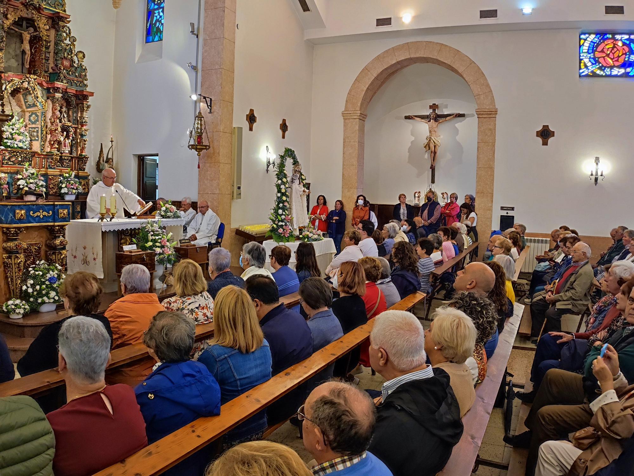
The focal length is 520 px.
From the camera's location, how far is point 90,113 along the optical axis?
1107 centimetres

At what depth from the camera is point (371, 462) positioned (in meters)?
1.55

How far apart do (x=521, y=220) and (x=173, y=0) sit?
8220 millimetres

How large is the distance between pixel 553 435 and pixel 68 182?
27.3ft

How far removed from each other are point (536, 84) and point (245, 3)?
235 inches

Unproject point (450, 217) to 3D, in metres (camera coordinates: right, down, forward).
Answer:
(2.82, -0.43, 10.97)

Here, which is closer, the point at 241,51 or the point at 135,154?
the point at 241,51

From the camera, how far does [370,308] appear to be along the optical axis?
4.30 metres

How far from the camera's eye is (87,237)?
6303 mm

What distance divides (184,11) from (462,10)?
550 cm

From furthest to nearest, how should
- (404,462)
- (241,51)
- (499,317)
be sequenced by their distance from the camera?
1. (241,51)
2. (499,317)
3. (404,462)

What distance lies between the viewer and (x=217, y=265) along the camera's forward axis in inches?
168

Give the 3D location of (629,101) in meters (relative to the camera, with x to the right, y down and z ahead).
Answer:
(6.03, -2.64, 10.02)

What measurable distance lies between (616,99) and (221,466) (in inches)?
446

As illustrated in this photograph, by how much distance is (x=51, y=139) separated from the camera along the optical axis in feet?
33.4

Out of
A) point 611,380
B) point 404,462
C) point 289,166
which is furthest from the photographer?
point 289,166

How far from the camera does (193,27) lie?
9.24 meters

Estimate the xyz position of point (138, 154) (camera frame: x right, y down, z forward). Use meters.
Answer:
(-3.78, -1.77, 10.97)

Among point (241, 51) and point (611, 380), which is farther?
point (241, 51)

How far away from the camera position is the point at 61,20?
10300 mm

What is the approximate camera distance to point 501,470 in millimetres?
3181

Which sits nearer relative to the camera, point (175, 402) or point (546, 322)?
point (175, 402)

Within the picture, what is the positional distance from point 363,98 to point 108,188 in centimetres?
648
